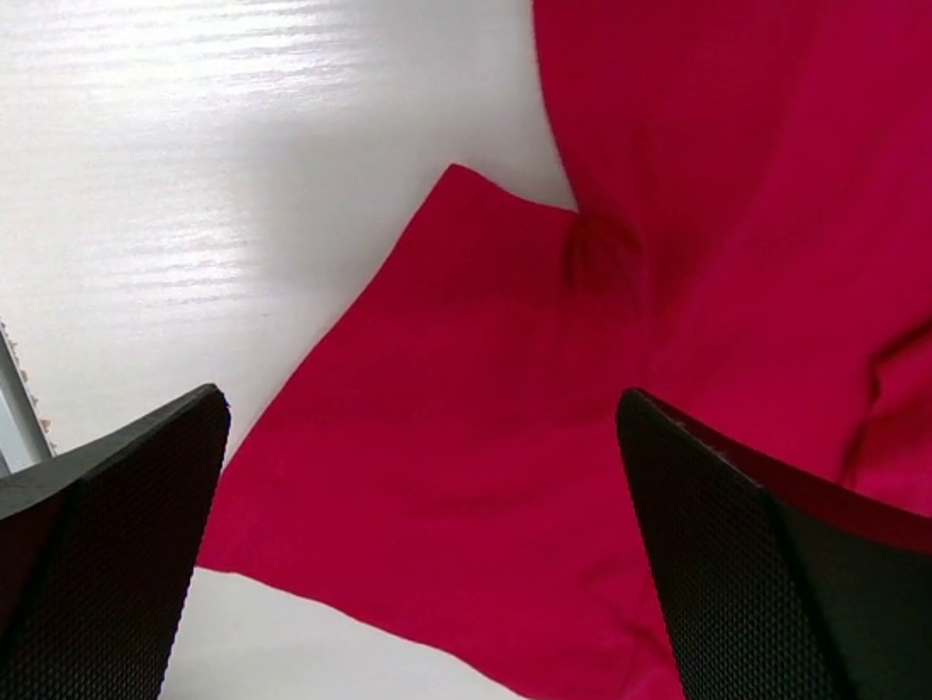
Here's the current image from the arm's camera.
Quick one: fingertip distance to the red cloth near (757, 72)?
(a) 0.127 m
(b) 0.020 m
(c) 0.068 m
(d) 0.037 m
(a) 0.127 m
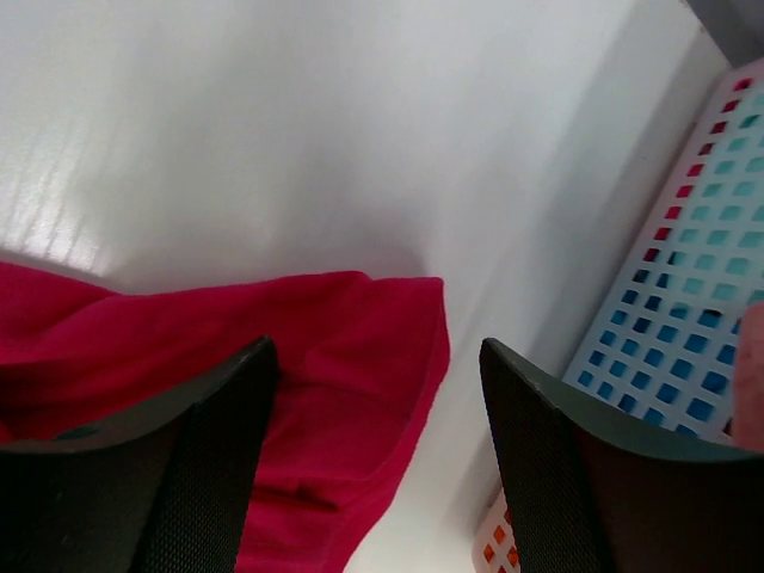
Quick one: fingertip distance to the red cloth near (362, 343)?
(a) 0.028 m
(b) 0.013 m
(b) 0.013 m
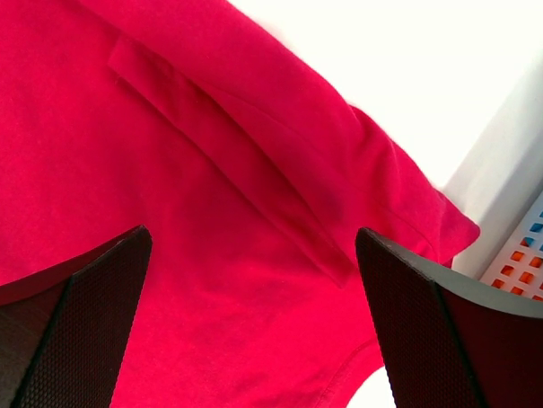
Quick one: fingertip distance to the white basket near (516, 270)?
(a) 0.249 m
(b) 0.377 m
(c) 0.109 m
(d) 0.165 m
(d) 0.165 m
